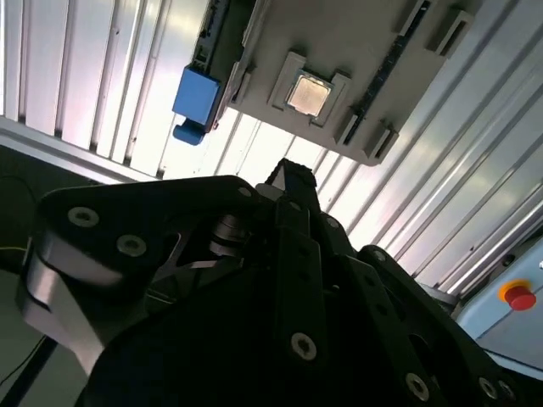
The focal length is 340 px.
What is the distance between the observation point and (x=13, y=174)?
4.521 ft

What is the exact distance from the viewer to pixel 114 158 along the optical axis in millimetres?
388

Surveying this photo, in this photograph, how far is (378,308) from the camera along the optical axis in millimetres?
89

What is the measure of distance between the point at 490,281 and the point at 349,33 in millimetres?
350

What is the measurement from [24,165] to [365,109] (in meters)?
1.512

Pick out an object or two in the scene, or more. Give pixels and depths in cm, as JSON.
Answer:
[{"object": "holder", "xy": [356, 51], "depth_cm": 30.9}]

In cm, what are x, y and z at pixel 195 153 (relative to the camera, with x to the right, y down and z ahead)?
(-8.5, -5.4, 38.2)

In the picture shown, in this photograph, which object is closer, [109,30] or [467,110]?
[109,30]

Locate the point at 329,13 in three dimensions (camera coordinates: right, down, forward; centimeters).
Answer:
(5.2, -16.6, 29.4)

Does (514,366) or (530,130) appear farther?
(514,366)

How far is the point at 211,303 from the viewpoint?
75 mm

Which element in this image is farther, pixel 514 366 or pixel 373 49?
pixel 514 366

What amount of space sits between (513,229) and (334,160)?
0.801 feet

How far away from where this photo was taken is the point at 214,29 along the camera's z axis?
173 mm

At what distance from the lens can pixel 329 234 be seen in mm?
124

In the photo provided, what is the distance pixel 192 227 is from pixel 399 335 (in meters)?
0.063

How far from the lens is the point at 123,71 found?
33.8 cm

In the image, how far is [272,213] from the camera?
0.393 feet
